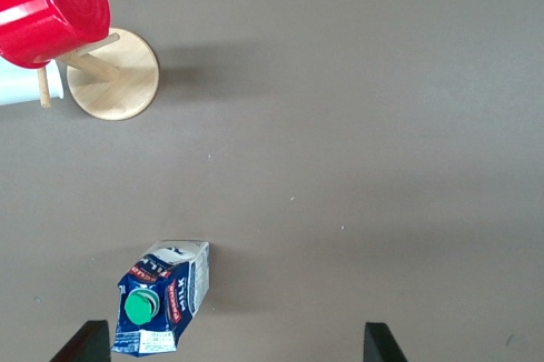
Slicing the image top to bottom at a point between the green round cap at (138, 308) and the red ribbed cup, would the red ribbed cup be in the right or left half?

left

If the green round cap at (138, 308) and the red ribbed cup swapped places, which way would the green round cap at (138, 308) have to move across the image, left or right?

left

Sliding the camera sideways to centre the round-based wooden stand at (112, 76), which way should it move, left or right?

left

